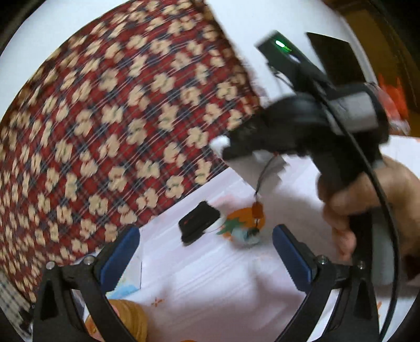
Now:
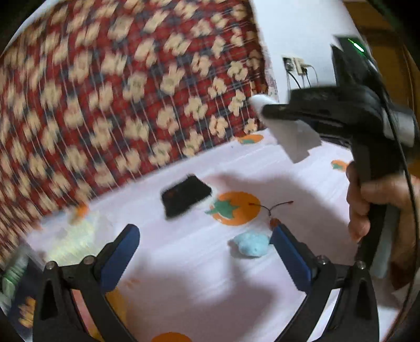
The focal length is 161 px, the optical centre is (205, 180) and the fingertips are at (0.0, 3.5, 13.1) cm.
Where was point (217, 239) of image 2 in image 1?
[228, 255]
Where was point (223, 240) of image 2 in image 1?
[233, 255]
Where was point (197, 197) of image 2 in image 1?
[208, 221]
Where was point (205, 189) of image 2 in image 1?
[214, 212]
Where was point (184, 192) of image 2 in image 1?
[197, 218]
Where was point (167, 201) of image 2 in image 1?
[183, 228]
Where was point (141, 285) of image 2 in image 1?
[163, 303]
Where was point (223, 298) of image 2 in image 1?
[233, 307]
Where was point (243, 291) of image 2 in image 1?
[251, 298]
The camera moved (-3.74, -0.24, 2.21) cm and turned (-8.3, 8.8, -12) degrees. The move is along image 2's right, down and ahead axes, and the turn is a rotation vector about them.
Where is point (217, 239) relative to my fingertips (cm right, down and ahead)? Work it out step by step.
Same point in image 1: (228, 255)
Lens distortion: small
Corrected for the turn = (228, 255) rotated by (8.3, -8.8, 12) degrees = (190, 229)
Shift in x = 190 - 217 = -27 px
Pixels from centre = 190 - 205 = -15 px
Depth = (focal length · move right - pixels from centre · move ahead) / shift = (161 · (-3.74) - (-15) · 2.21) / (-27) = (-602.14 - (-33.15)) / (-27) = -568.99 / (-27) = 21.1 cm
Right of the camera ≈ 1.7 cm
Down from the camera ≈ 8.1 cm
Offset = (right, down, depth) - fingertips = (1.7, 8.1, 21.1) - (0.0, 3.5, 13.1) = (1.7, 4.6, 8.0) cm
Between the fingers? no
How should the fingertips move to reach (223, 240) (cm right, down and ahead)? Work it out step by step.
Same point in image 1: (233, 255)
Lens distortion: small
Corrected for the turn = (233, 255) rotated by (8.3, -8.8, 12) degrees = (195, 229)
Shift in x = 195 - 223 = -28 px
Pixels from centre = 195 - 205 = -10 px
Depth = (focal length · move right - pixels from centre · move ahead) / shift = (161 · (-3.74) - (-10) · 2.21) / (-28) = (-602.14 - (-22.1)) / (-28) = -580.04 / (-28) = 20.7 cm
Right of the camera ≈ 2.5 cm
Down from the camera ≈ 8.1 cm
Offset = (right, down, depth) - fingertips = (2.5, 8.1, 20.7) - (0.0, 3.5, 13.1) = (2.5, 4.6, 7.6) cm
Between the fingers? no
